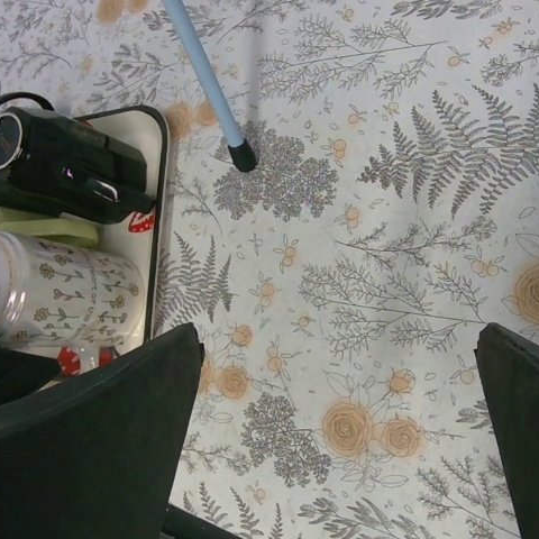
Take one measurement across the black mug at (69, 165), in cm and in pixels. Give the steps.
True size ~ 7.8 cm
Edges: (61, 211), (77, 122)
Size in the image = sqrt((77 - 61)**2 + (211 - 122)**2) = 90 px
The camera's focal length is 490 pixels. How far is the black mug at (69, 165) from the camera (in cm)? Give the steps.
Depth = focal length * true size / size in the image = 490 * 7.8 / 90 = 42.5 cm
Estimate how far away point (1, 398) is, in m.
0.324
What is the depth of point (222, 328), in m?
0.414
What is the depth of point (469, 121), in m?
0.358
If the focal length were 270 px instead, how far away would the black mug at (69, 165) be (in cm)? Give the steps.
Depth = focal length * true size / size in the image = 270 * 7.8 / 90 = 23.4 cm
